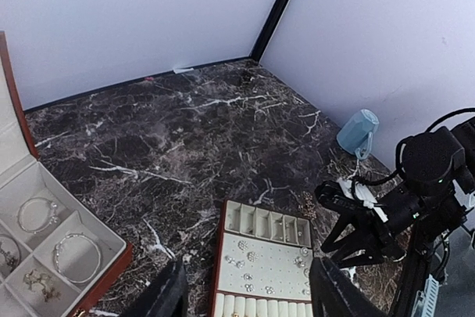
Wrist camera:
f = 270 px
Sweeping right in the camera image, does the gripper travel toward or away from the jewelry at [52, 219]? Away from
Would the horizontal pixel coordinate of the centre be smaller than that of the jewelry? No
